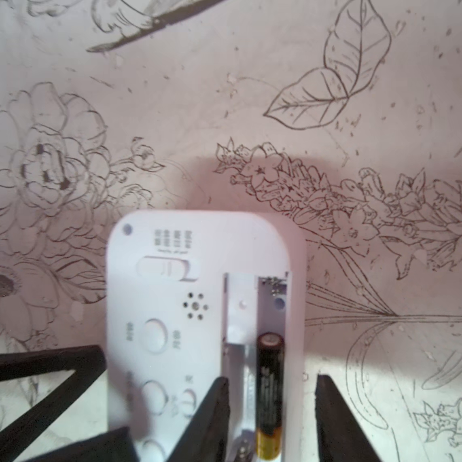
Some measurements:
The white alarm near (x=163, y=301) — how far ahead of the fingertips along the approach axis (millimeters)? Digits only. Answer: 19
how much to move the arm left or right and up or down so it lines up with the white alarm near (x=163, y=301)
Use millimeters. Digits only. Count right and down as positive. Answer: -42, -22
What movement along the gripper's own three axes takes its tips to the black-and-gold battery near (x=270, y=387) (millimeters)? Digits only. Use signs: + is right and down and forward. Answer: -1, -1, 2
